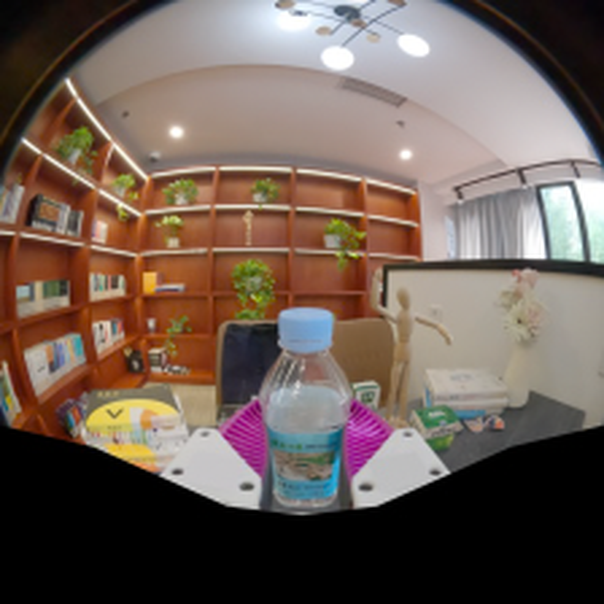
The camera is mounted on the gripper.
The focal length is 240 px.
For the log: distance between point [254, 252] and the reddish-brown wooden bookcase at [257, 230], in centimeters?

Around 22.6 cm.

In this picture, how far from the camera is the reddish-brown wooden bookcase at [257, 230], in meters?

Roughly 2.281 m from the viewpoint.

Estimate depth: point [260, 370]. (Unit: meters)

0.946 m.

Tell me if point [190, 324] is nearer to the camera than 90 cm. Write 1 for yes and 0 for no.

0

